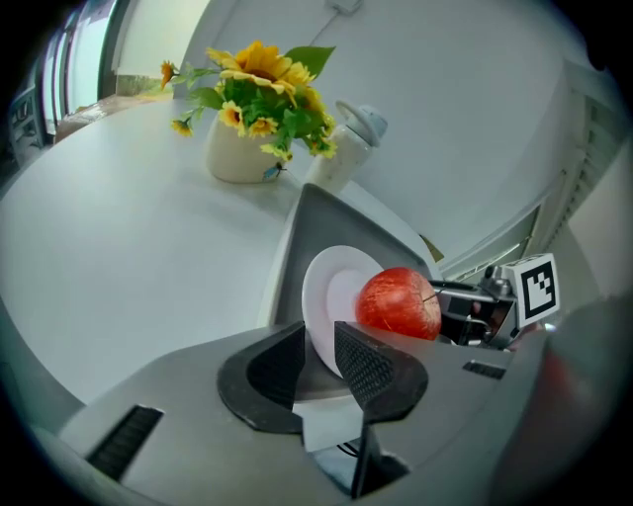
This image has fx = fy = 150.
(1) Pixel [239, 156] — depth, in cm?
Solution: Around 15.0cm
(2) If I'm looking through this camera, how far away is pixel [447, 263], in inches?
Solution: Around 50.9in
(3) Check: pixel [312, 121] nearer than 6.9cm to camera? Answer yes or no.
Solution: No
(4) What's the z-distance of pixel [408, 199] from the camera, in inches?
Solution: Around 26.3in
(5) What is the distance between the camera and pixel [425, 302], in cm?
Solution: Around 11.4cm
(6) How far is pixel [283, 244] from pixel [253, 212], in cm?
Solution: Around 6.6cm
